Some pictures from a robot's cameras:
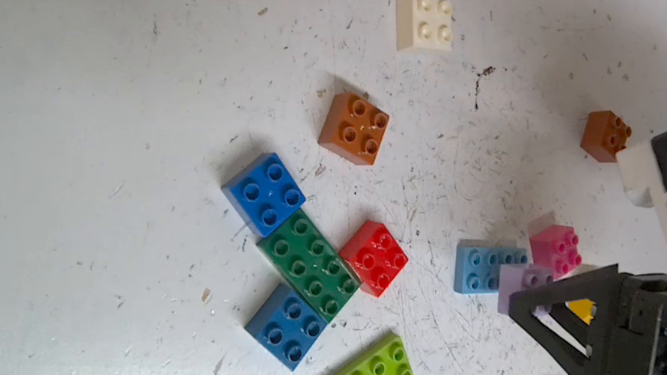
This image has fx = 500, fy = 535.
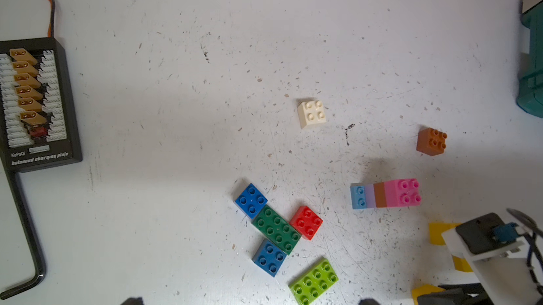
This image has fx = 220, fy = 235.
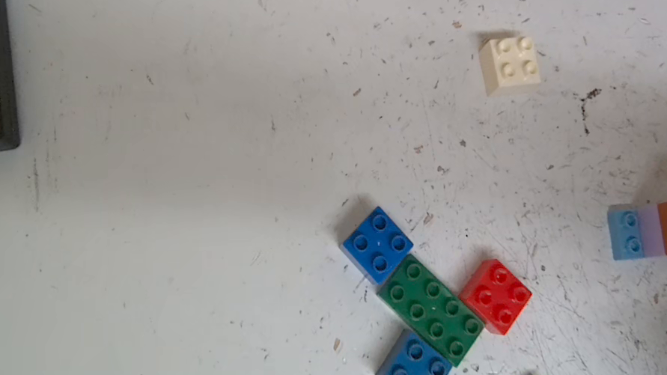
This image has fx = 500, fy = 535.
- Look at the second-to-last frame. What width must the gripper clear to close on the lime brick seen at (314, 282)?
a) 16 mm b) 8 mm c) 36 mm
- c
